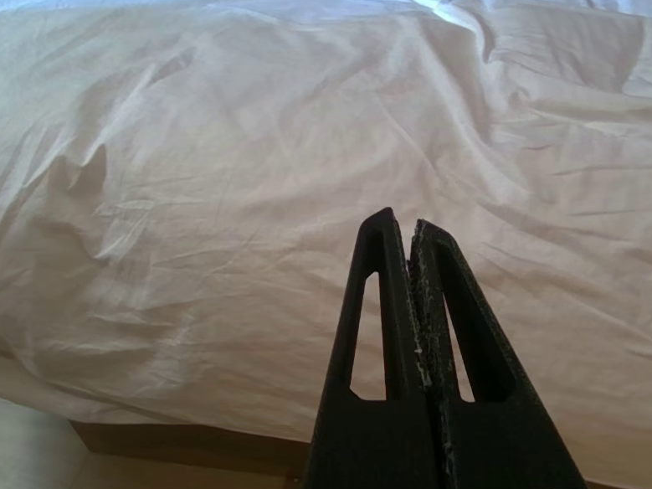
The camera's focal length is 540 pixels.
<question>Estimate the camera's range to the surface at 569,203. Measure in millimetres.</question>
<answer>Approximately 388 millimetres.</answer>
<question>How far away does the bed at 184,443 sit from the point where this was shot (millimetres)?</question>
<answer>776 millimetres.</answer>
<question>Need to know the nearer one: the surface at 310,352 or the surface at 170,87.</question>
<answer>The surface at 310,352, it seems.</answer>
